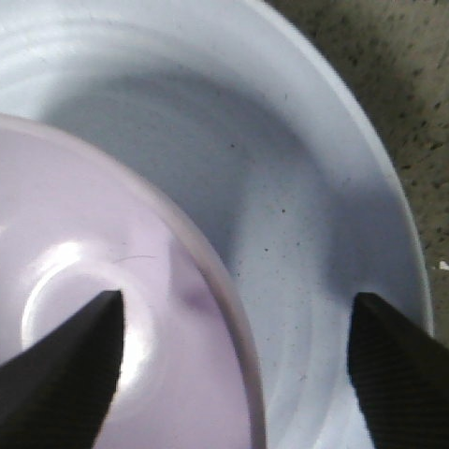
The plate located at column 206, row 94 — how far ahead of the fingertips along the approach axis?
The plate located at column 206, row 94: 2 in.
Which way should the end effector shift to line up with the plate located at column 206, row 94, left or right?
Pretty sure it's left.
